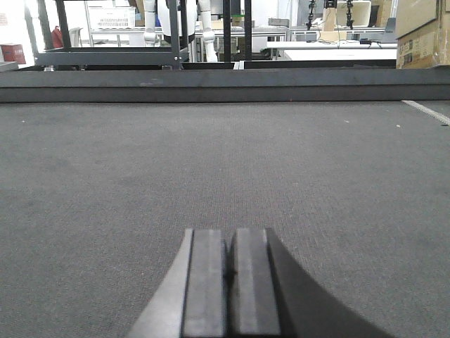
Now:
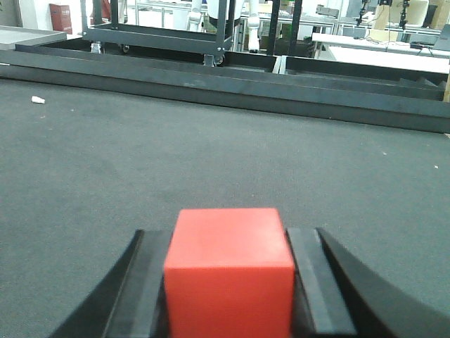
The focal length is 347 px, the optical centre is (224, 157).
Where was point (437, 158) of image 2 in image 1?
[398, 119]
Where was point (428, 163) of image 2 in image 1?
[390, 124]
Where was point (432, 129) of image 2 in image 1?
[390, 97]
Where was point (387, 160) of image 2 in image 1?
[351, 126]
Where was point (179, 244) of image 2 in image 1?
moved
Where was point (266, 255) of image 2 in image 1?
moved
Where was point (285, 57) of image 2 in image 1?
[243, 61]
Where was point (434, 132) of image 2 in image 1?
[392, 101]
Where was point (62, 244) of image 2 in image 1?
[12, 236]
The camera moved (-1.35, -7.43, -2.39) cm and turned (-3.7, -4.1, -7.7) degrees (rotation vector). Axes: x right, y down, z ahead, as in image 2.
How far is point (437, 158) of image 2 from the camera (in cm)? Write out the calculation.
In image 1: (398, 119)
Lens distortion: small
Without the rotation = (398, 119) rotated by (3.7, 4.1, 7.7) degrees = (437, 121)
Parallax in y = 121 - 158 = -37 px
Pixels from centre = 121 - 157 = -36 px
Depth = (focal length * move down - pixels from centre * move ahead) / parallax = (347 * (-7.43) - (-36) * (-2.39)) / (-37) = (-2578.21 - 86.04) / (-37) = -2664.25 / (-37) = 72.0 cm
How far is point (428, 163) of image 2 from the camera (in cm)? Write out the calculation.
In image 1: (390, 124)
Lens distortion: small
Without the rotation = (390, 124) rotated by (3.7, 4.1, 7.7) degrees = (427, 125)
Parallax in y = 125 - 163 = -38 px
Pixels from centre = 125 - 157 = -32 px
Depth = (focal length * move down - pixels from centre * move ahead) / parallax = (347 * (-7.43) - (-32) * (-2.39)) / (-38) = (-2578.21 - 76.48) / (-38) = -2654.69 / (-38) = 69.9 cm
